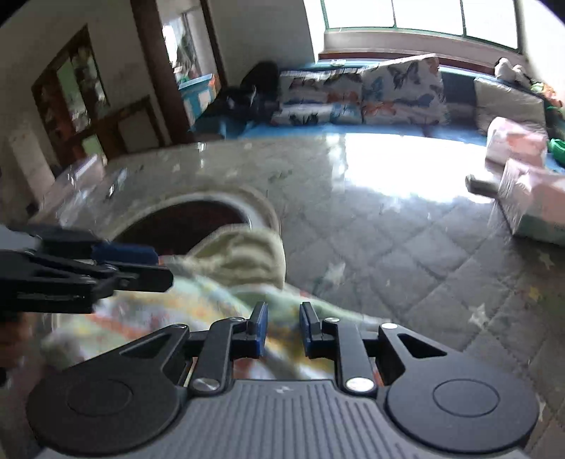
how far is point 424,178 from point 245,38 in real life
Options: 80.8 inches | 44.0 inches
80.8 inches
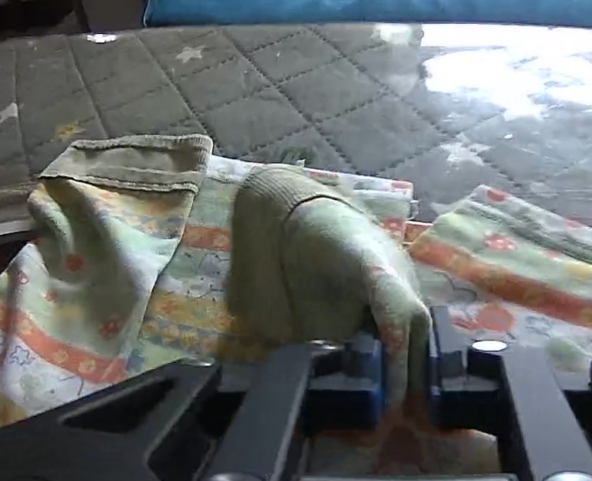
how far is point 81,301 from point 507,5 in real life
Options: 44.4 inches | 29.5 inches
44.4 inches
